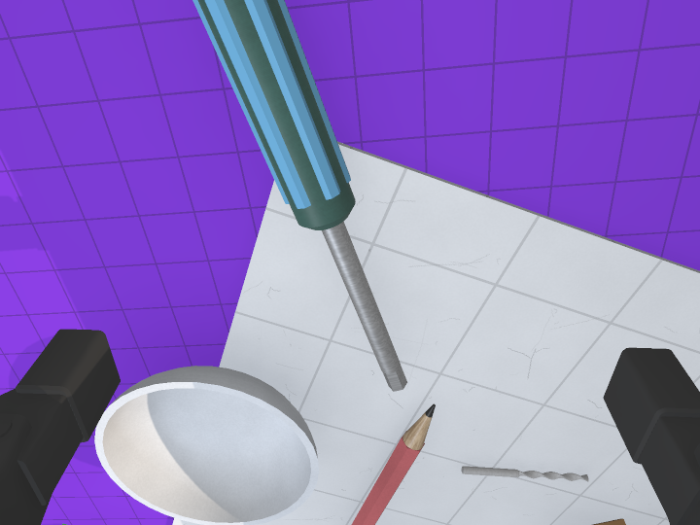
Input: tcp to the screwdriver at pixel column 296, row 140 along the approach axis, how far
No need to be exact.
Output: 56 millimetres.
Input: What distance along the pointing axis separates the jaws from the bowl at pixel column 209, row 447? No need to be exact.
Output: 69 millimetres.
Input: Measure the gap from the fingertips to the pencil. No need to be exact.
Output: 139 millimetres.
Input: Tell me the distance from the viewpoint to the drill bit at pixel column 517, row 473. No need to be exact.
Output: 231 millimetres.
Input: What lateral offset separates the bowl from the gripper's fingertips? No need to be exact.
Output: 66 millimetres left.
Input: how far from the surface at column 590, row 522 are the gripper tips right now
No need to be exact.
Output: 215 millimetres.
